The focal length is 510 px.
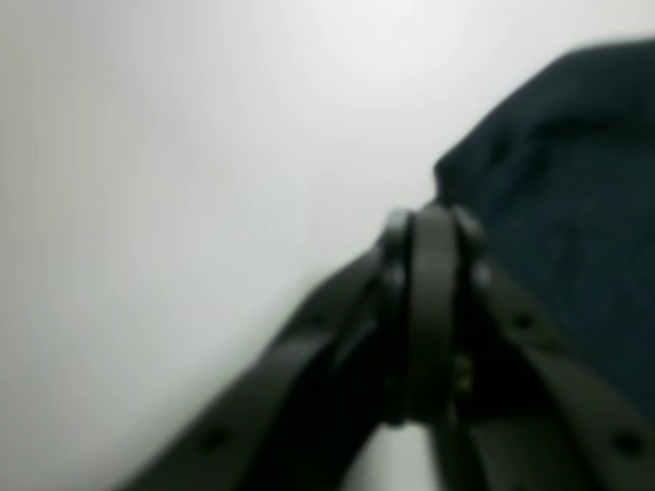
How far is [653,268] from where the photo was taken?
5.51 inches

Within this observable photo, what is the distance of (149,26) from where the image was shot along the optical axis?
5.44 inches

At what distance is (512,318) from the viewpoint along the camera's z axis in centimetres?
8.3

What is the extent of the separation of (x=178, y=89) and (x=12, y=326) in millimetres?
69

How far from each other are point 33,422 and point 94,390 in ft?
0.049

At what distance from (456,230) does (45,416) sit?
0.356 feet

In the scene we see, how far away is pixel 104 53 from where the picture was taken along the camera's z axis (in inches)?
5.39

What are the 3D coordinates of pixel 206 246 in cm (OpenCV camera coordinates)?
(-3.0, 0.1, 13.9)

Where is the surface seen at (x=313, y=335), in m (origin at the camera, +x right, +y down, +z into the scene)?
(-0.002, 0.015, 0.084)

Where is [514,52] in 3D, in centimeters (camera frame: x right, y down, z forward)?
(5.5, -5.7, 14.9)

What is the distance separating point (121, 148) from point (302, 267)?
5.2cm

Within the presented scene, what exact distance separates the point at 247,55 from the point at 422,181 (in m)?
0.056

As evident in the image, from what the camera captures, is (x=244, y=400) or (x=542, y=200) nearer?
(x=244, y=400)

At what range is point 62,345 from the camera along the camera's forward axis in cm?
13.5

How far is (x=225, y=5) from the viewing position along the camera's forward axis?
0.140 meters

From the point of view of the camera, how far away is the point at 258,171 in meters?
0.141

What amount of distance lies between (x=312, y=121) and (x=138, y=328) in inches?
2.71

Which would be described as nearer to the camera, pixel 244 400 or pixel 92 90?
pixel 244 400

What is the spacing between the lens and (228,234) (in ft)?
0.458

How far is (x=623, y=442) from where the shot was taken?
0.186 feet

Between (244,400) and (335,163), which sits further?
(335,163)
